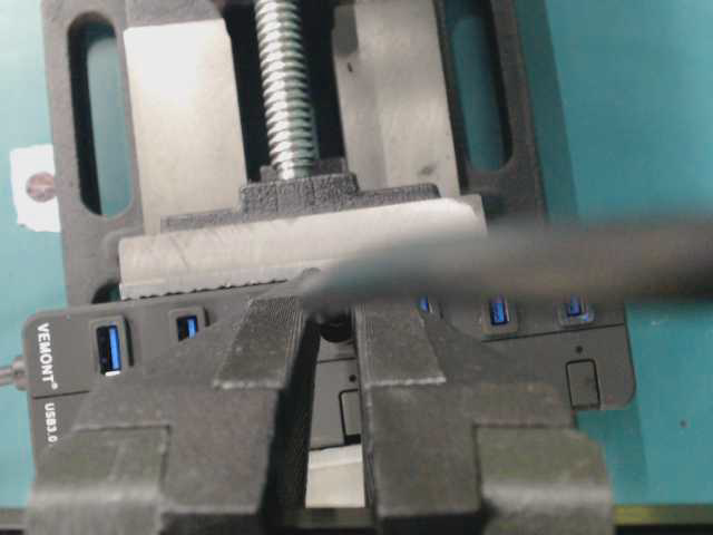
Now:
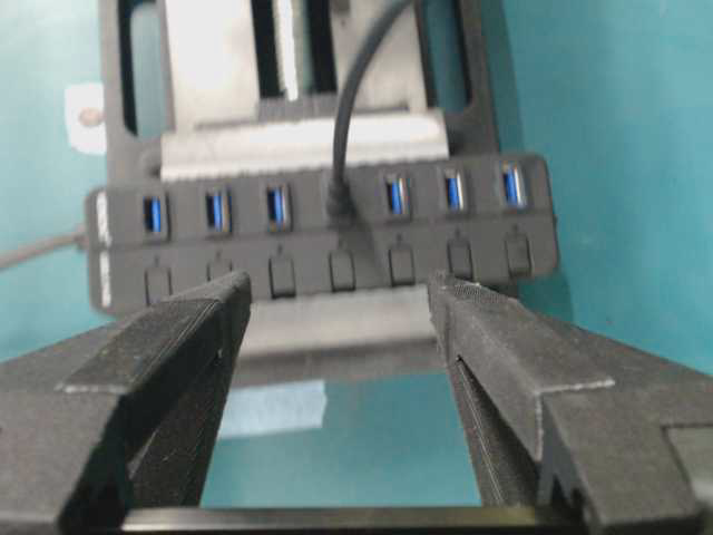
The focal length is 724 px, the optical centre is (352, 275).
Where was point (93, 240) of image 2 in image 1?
[34, 383]
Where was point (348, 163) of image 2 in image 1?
[360, 267]
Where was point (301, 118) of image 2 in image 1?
[298, 207]
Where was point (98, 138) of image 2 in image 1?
[52, 214]
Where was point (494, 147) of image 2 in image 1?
[542, 214]
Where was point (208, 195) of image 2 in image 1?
[180, 318]
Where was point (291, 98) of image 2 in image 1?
[285, 177]
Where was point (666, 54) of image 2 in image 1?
out of view
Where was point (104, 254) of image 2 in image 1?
[49, 405]
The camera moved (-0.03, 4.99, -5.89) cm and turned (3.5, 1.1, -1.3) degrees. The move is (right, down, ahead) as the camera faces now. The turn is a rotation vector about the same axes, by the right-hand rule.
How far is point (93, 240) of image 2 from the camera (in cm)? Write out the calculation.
Same point in image 1: (34, 383)
Lens distortion: small
With the camera's turn undone = (34, 383) rotated by (-3.5, -1.1, 1.3) degrees = (11, 422)
Parallax in y = 422 - 240 = 182 px
Pixels from centre = 422 - 275 = 147 px
Depth = (focal length · move down - pixels from centre · move ahead) / parallax = (724 · 4.99 - 147 · (-5.89)) / 182 = (3612.76 - (-865.83)) / 182 = 4478.59 / 182 = 24.6 cm
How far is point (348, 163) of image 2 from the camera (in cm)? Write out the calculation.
Same point in image 1: (360, 267)
Lens distortion: small
With the camera's turn undone = (360, 267) rotated by (-3.5, -1.1, 1.3) degrees = (346, 311)
Parallax in y = 311 - 163 = 148 px
Pixels from centre = 311 - 275 = 36 px
Depth = (focal length · move down - pixels from centre · move ahead) / parallax = (724 · 4.99 - 36 · (-5.89)) / 148 = (3612.76 - (-212.04)) / 148 = 3824.8 / 148 = 25.8 cm
